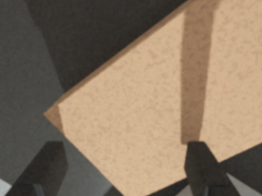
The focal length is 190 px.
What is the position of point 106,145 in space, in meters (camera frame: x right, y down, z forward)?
(-0.014, 0.029, 0.111)

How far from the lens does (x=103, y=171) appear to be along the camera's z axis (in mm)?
119

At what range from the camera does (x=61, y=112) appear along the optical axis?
0.10 meters

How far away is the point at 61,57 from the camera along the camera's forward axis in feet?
0.42

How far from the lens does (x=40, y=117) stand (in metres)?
0.14

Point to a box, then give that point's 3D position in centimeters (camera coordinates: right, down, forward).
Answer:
(192,84), at (3.1, -0.6, 9.6)

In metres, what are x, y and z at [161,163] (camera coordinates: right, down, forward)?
(0.019, 0.041, 0.115)

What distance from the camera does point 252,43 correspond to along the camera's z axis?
89mm

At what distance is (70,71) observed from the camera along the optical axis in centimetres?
13.1

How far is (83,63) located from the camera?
0.13 meters

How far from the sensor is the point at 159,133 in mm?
107
